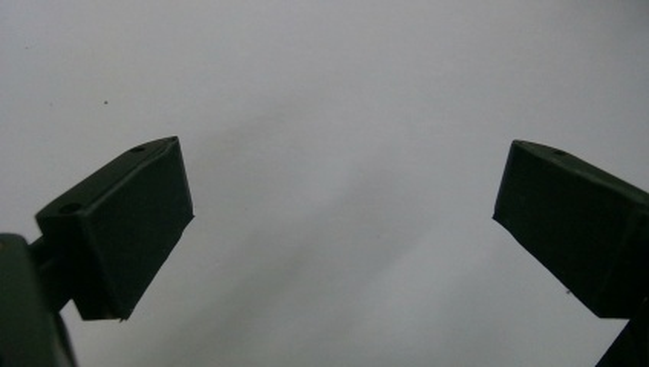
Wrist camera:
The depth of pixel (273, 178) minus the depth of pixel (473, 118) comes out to -0.031 m.
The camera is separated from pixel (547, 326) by 0.149 m.
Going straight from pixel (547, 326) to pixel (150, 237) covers 0.167 m.
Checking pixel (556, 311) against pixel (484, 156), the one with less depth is pixel (556, 311).
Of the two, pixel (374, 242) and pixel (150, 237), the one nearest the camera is pixel (150, 237).
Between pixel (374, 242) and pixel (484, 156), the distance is 0.085 m.
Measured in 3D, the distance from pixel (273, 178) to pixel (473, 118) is 0.126 m.
